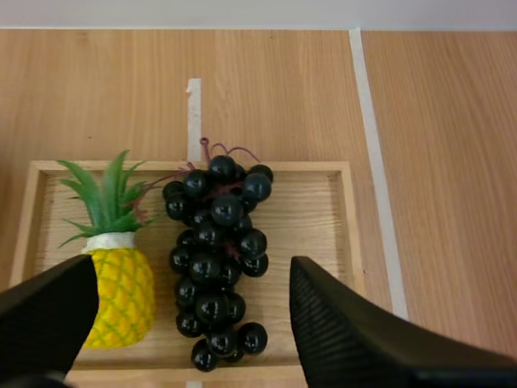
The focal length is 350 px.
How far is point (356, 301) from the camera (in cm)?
8.1
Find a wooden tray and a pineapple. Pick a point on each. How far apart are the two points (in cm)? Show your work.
Wooden tray: at (306, 218), depth ~ 28.7 cm
Pineapple: at (125, 284), depth ~ 21.9 cm
Gap in the image plane ~ 13.3 cm
Depth gap = 28.7 - 21.9 = 6.8 cm
Straight-line distance = sqrt(gap in the image plane**2 + depth gap**2) = sqrt(13.3**2 + 6.8**2) = 14.9 cm
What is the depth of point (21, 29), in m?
0.341
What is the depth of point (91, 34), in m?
0.343
